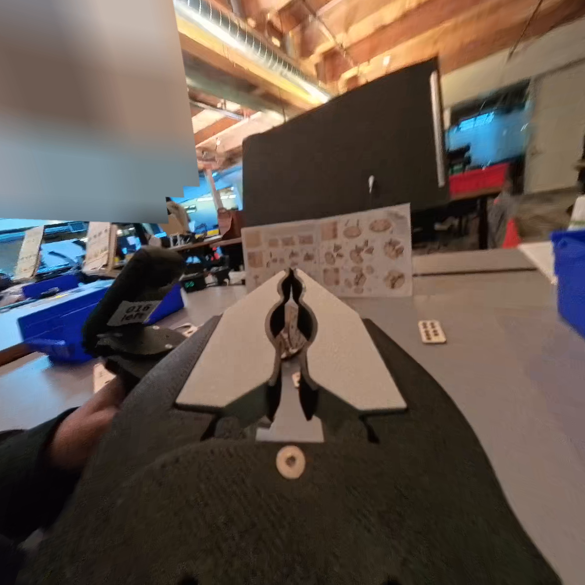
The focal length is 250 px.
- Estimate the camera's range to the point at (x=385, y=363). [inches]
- ~3.0 inches.
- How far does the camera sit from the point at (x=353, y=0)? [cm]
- ~328.9 centimetres.
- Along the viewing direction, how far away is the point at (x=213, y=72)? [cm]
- ~302.5 centimetres.
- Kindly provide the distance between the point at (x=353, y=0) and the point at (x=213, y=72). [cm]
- ~217.8 centimetres.
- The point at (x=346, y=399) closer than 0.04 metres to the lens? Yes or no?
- No.
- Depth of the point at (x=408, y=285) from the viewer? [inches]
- ~17.7 inches.
